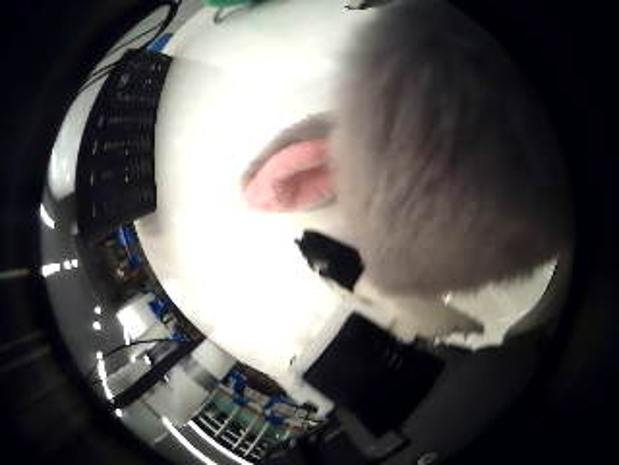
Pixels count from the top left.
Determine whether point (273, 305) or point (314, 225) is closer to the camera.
Point (314, 225)
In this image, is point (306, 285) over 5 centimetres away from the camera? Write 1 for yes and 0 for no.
1
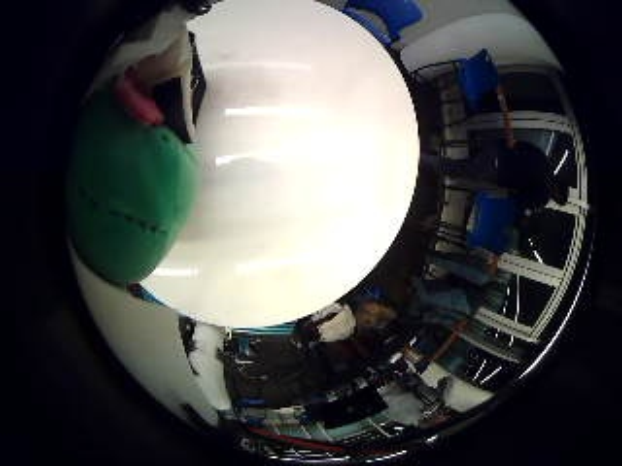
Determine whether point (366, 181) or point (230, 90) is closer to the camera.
Point (230, 90)
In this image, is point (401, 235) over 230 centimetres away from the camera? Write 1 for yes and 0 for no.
0
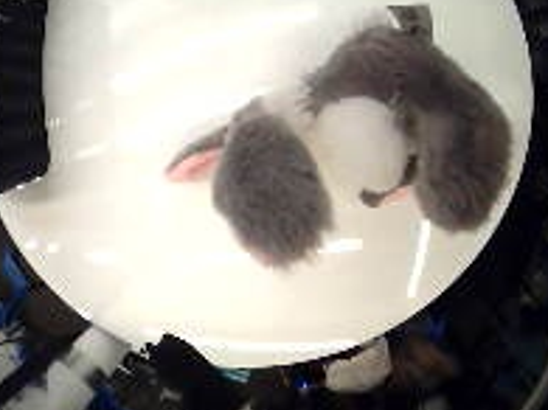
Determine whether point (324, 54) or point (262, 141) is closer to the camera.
Point (262, 141)
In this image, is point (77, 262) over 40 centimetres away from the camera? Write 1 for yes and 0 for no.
0
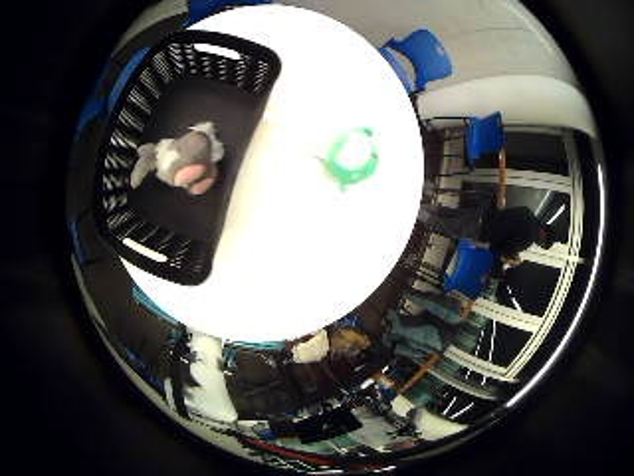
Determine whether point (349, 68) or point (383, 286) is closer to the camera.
Point (349, 68)
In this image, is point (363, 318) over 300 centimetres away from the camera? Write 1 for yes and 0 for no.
0
